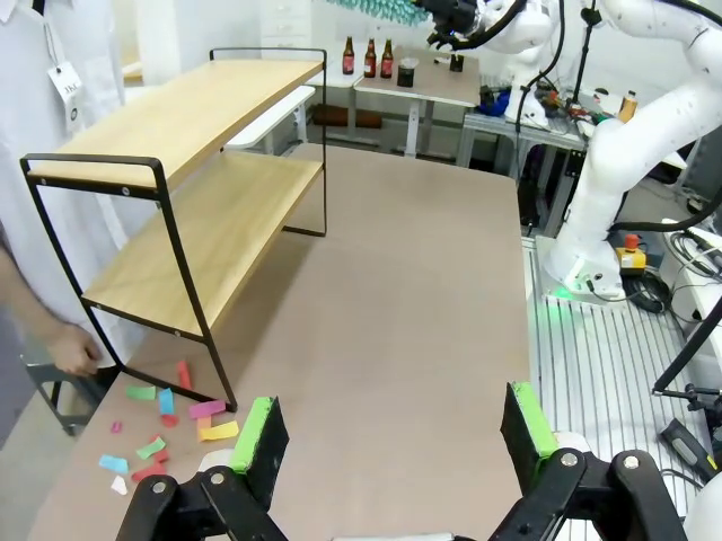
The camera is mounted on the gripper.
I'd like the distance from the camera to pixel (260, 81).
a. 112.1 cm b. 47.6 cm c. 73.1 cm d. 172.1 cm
b

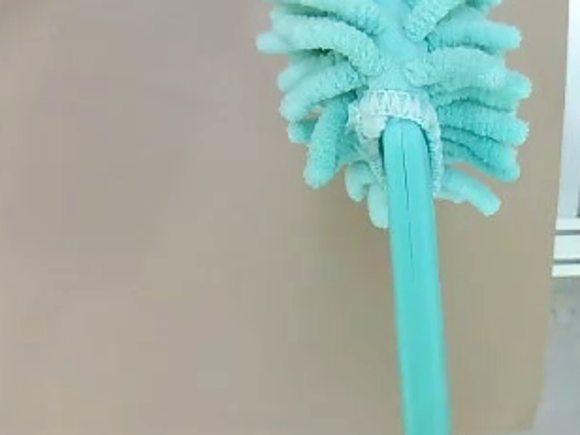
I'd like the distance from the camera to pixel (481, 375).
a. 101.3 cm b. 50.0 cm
b

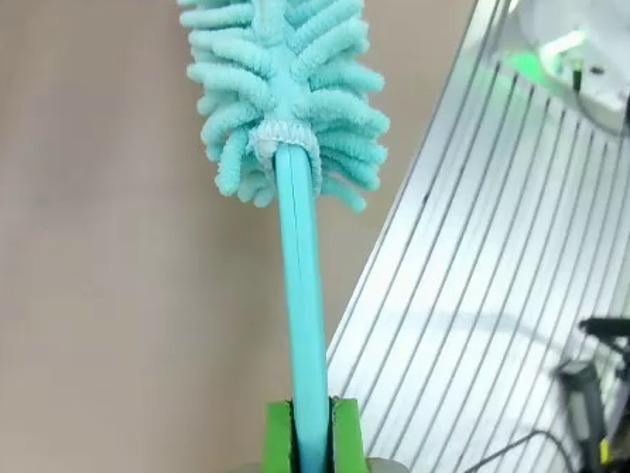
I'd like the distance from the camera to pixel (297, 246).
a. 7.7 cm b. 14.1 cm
b

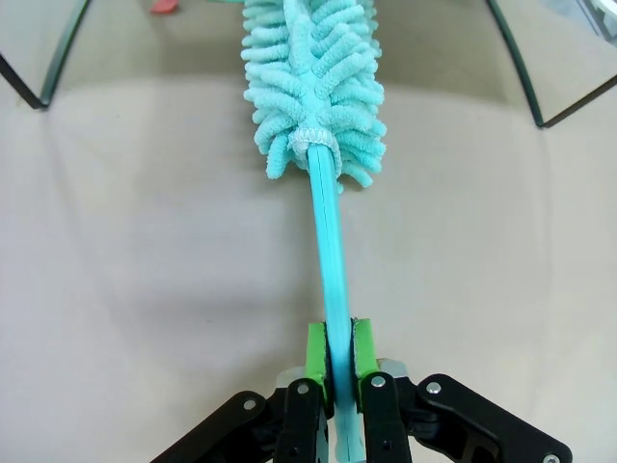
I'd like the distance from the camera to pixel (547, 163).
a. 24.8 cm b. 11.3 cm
a

